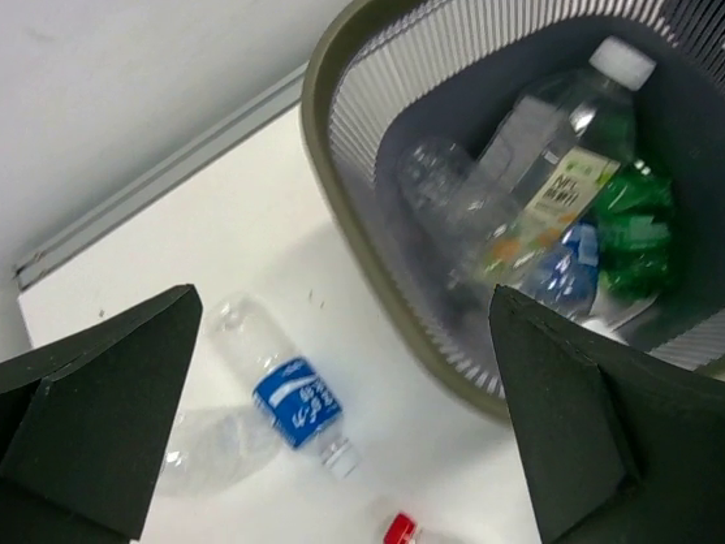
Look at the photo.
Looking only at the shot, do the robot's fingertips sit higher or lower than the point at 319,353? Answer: Higher.
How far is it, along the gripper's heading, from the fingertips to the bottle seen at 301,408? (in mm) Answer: Approx. 99 mm.
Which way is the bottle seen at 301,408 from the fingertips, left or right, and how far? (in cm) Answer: 5.0 cm left.
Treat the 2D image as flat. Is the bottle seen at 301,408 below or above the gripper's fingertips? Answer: Below.
